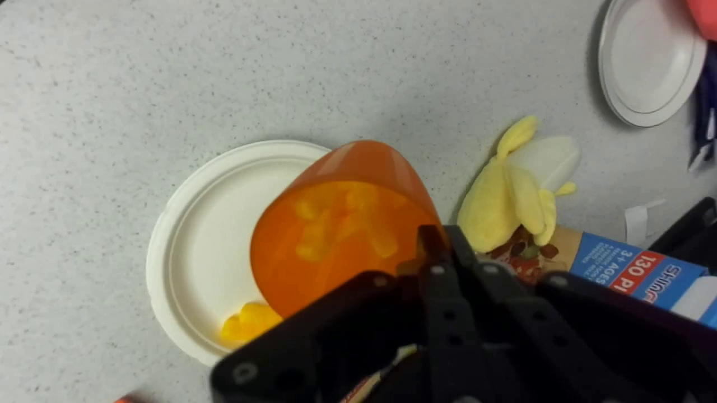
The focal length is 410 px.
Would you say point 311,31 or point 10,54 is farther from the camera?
point 311,31

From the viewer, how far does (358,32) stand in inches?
11.94

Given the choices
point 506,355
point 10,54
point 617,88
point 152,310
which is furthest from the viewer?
point 617,88

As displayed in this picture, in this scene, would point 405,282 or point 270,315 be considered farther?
point 270,315

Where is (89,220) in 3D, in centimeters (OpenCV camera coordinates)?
(-17.2, 1.1, 26.1)

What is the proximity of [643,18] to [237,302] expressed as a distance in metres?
0.458

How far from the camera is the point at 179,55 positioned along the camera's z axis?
0.859ft

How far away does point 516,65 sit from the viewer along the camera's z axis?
36.4cm

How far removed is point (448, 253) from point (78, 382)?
0.912 ft

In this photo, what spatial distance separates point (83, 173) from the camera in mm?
254

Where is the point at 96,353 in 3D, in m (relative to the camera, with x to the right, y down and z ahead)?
(-0.178, 0.102, 0.277)

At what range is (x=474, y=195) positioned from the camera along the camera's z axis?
0.345m

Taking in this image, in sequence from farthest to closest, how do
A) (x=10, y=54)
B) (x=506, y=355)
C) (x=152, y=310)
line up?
(x=152, y=310), (x=10, y=54), (x=506, y=355)

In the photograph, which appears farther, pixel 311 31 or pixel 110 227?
pixel 311 31

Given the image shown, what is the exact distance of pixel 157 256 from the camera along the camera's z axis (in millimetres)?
264

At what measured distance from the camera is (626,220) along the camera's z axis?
46.4cm

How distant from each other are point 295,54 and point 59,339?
0.246 m

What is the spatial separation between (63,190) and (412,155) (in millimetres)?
245

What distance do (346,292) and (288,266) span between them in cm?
7.2

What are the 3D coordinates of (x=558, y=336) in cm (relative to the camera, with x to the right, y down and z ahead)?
(4.4, 2.9, 9.1)

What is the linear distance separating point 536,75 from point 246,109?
0.262 m

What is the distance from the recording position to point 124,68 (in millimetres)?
252

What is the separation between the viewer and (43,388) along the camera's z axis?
10.59 inches
